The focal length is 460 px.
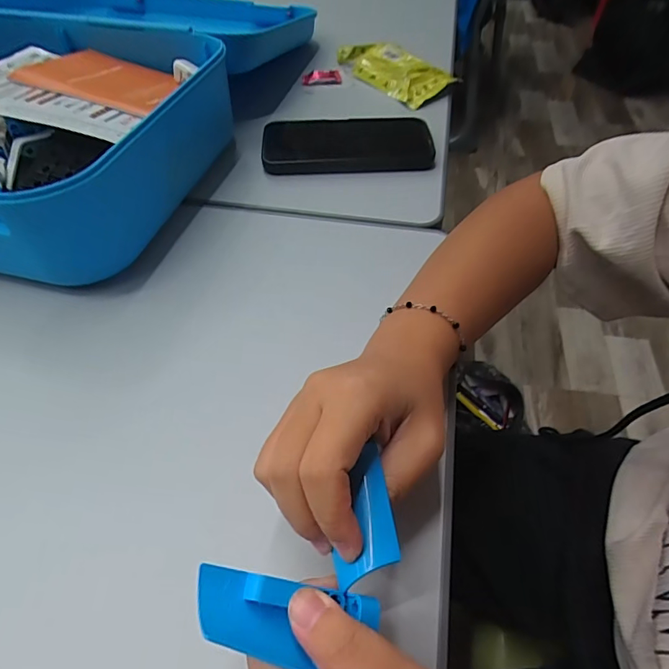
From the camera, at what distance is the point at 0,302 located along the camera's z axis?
1.319 feet

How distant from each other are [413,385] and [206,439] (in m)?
0.381

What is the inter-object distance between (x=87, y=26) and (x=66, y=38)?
37 millimetres

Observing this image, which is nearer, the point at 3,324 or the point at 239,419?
the point at 3,324

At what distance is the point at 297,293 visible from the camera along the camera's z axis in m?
0.465

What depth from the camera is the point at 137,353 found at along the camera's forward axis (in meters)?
0.481

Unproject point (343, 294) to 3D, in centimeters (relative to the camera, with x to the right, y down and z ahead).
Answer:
(0.9, -4.1, 47.0)

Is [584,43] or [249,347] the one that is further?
[584,43]

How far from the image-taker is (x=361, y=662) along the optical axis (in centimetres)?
15.5

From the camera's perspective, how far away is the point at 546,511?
0.418 metres

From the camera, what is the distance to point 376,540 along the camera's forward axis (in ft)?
0.619

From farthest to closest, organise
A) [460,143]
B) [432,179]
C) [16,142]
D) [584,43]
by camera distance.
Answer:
[584,43] > [460,143] > [432,179] > [16,142]

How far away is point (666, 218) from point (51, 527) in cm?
60.7

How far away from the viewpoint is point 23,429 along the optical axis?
0.460 metres

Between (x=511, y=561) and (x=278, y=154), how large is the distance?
443mm

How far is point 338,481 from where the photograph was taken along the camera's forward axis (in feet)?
0.581

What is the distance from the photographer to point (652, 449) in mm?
399

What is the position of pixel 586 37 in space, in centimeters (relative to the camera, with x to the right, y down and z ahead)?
(100.3, -118.1, 181.5)

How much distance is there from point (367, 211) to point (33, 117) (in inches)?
11.77

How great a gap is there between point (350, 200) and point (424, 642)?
376 millimetres

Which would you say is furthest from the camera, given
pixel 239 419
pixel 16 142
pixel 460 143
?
pixel 460 143

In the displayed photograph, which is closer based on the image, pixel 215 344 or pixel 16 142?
pixel 16 142

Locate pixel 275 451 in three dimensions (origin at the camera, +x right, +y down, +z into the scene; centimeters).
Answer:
(-2.5, 4.9, 19.2)
